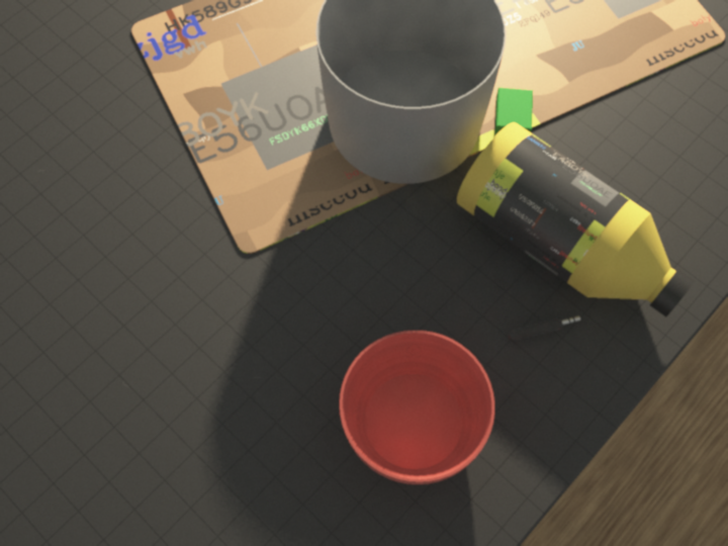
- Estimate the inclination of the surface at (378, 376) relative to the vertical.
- 33 deg
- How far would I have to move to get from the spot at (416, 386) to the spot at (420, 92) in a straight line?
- 0.232 m
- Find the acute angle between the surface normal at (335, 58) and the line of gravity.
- 87 deg
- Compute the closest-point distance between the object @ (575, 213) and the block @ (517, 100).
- 0.019 m
